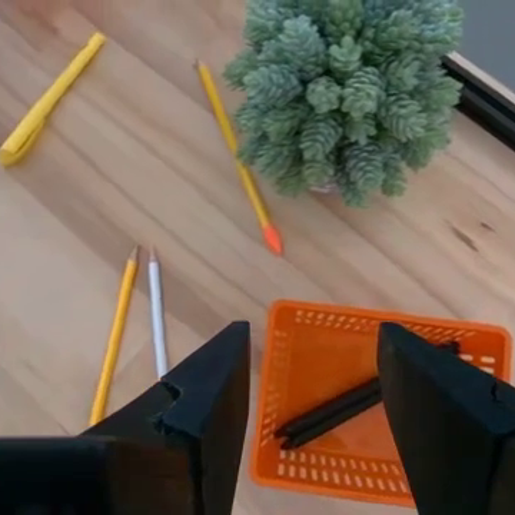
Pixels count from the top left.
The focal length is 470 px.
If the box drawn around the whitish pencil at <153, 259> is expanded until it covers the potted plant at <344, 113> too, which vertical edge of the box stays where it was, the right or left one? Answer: Left
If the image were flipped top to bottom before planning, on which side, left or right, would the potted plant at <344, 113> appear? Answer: Right
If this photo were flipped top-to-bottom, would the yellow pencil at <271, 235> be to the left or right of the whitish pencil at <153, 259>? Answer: Right
